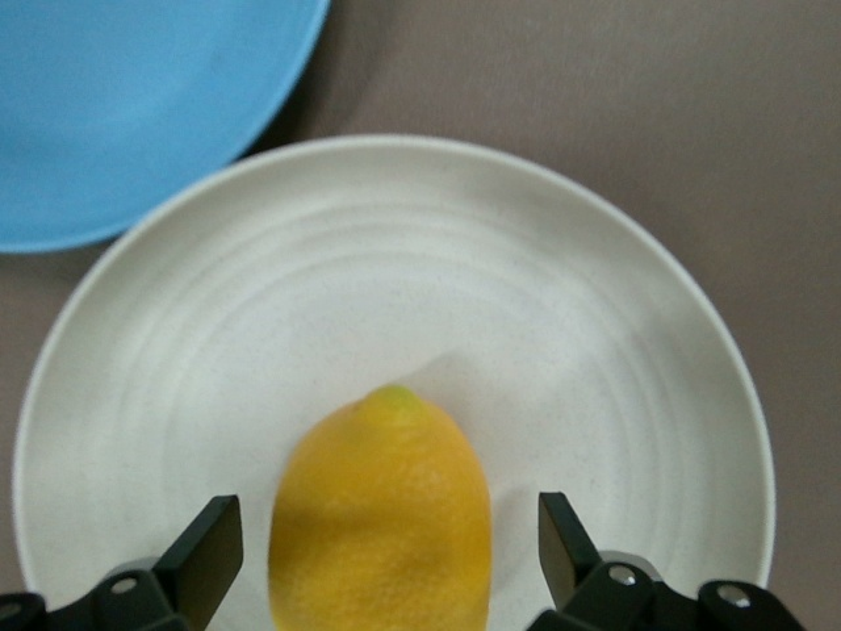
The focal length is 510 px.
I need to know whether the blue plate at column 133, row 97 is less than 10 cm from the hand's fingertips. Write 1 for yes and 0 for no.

0

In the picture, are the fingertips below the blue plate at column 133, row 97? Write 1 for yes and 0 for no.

1

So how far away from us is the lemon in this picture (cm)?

13.1

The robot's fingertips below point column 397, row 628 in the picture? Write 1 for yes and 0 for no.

0

